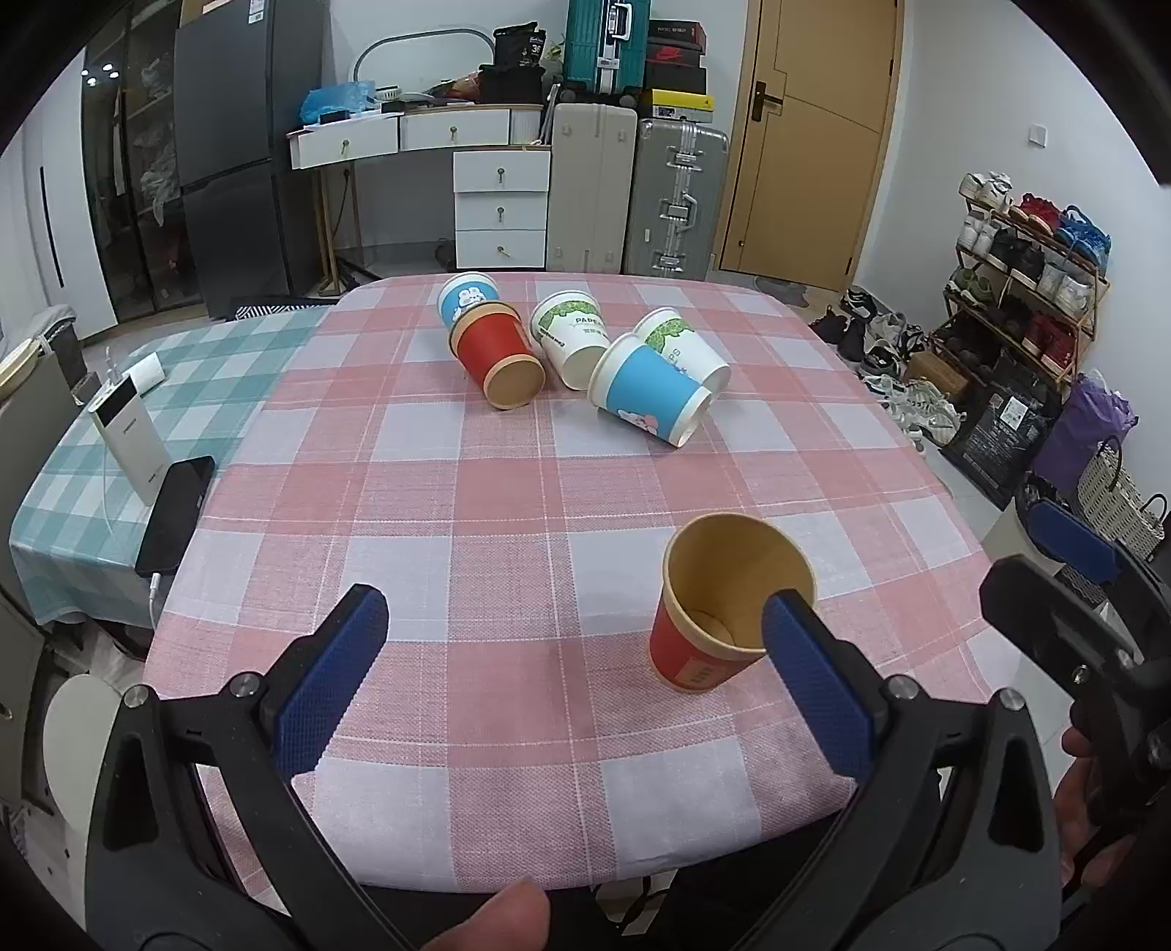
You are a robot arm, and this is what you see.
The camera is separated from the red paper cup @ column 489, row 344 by 369 mm.
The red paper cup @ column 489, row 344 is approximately 57 mm in width.
